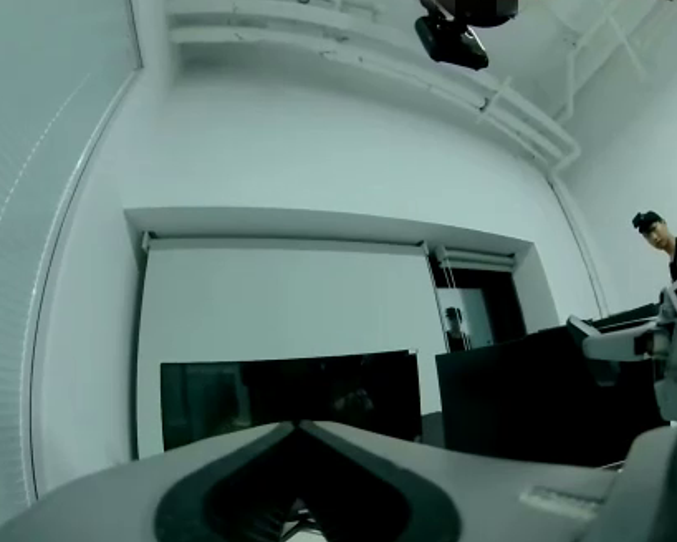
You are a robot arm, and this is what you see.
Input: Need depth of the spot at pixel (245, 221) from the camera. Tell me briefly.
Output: The spot at pixel (245, 221) lies at roughly 0.909 meters from the camera.
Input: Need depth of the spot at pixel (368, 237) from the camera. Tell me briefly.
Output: The spot at pixel (368, 237) lies at roughly 1.169 meters from the camera.
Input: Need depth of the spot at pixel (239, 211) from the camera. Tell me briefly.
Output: The spot at pixel (239, 211) lies at roughly 0.858 meters from the camera.
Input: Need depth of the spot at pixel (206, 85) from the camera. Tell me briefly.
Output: The spot at pixel (206, 85) lies at roughly 1.134 meters from the camera.
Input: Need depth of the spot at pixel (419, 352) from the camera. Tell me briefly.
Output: The spot at pixel (419, 352) lies at roughly 1.023 meters from the camera.
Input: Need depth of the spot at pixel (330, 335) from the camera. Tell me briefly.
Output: The spot at pixel (330, 335) lies at roughly 0.913 meters from the camera.
